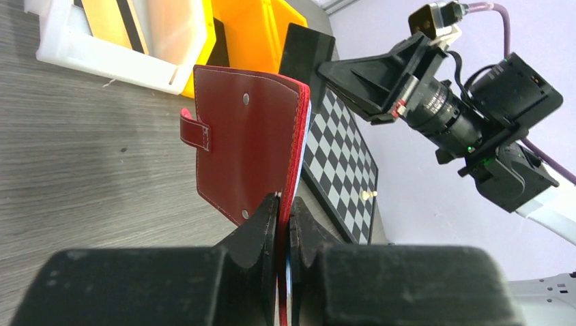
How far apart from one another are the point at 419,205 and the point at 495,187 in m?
0.483

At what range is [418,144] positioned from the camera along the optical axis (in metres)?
0.780

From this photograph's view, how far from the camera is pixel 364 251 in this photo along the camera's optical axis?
34mm

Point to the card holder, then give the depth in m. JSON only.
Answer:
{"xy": [247, 145], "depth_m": 0.155}

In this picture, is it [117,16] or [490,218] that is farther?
[490,218]

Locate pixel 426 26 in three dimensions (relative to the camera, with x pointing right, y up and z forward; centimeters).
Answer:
(16.2, 15.9, 34.2)

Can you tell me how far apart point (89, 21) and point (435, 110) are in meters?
0.356

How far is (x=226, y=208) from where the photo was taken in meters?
0.184

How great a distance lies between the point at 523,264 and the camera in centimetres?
68.3

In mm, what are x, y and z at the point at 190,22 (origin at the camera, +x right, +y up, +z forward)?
(-97, 140, 291)

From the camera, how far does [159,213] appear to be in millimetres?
287

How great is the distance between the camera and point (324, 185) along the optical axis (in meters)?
0.540

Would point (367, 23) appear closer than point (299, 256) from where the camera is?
No

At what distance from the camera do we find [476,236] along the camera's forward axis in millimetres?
728

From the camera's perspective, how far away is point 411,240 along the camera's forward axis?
81.0 cm

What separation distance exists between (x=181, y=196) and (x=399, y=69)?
271 mm

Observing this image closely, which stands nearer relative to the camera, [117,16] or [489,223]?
[117,16]

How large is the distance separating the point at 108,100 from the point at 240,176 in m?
0.190
